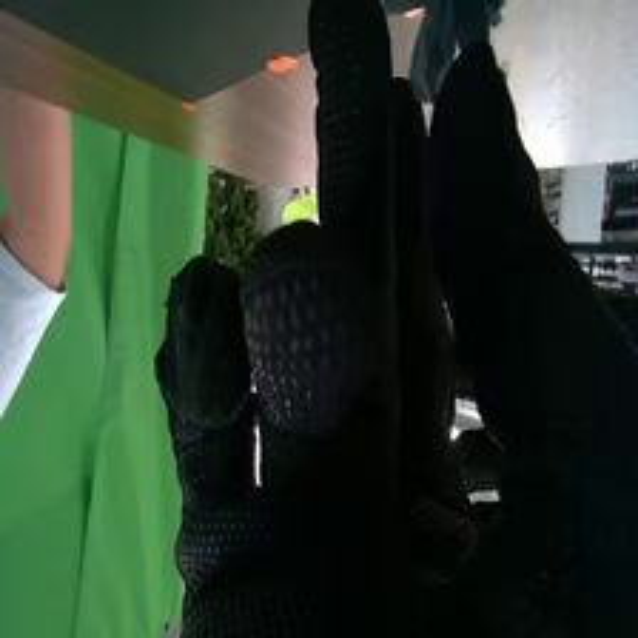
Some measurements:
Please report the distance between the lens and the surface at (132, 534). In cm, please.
119 centimeters.
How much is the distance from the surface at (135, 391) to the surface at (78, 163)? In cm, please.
47 centimeters.
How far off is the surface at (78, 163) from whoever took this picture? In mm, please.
977 millimeters.
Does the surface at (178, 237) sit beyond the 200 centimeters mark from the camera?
No.
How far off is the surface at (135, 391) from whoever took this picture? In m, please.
1.17 meters.
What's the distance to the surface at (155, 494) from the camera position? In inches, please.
49 inches.
